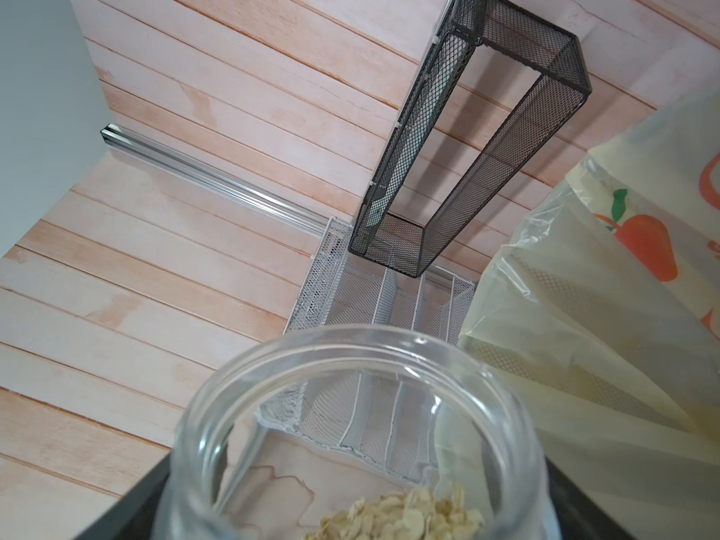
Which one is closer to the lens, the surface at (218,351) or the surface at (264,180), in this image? The surface at (218,351) is nearer.
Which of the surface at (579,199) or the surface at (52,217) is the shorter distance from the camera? The surface at (579,199).
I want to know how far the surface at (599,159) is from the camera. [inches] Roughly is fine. It's 7 inches away.
